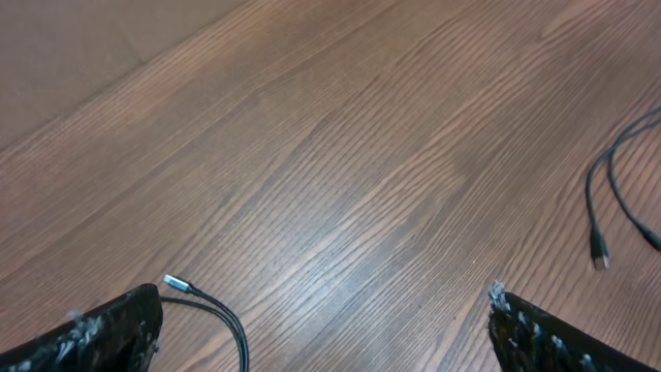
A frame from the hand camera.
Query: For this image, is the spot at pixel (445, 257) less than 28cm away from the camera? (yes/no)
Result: No
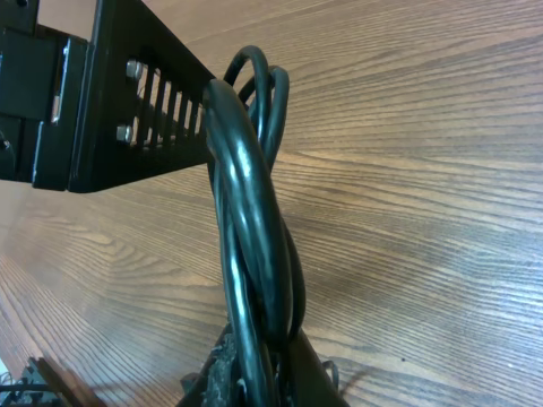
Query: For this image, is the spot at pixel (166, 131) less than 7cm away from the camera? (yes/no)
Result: No
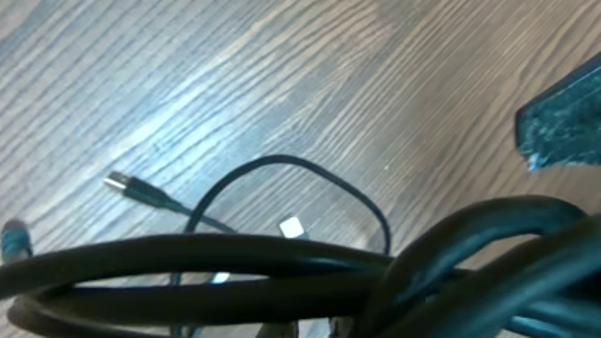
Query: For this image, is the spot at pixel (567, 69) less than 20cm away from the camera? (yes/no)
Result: No
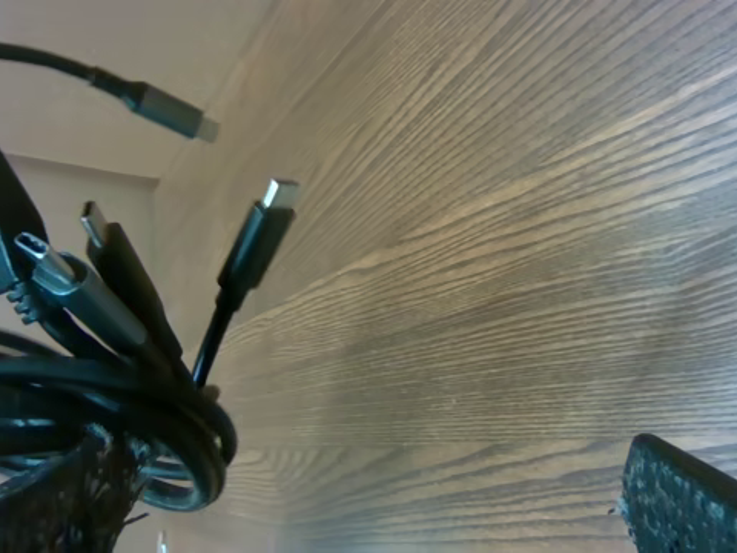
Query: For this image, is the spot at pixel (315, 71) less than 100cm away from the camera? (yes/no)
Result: Yes
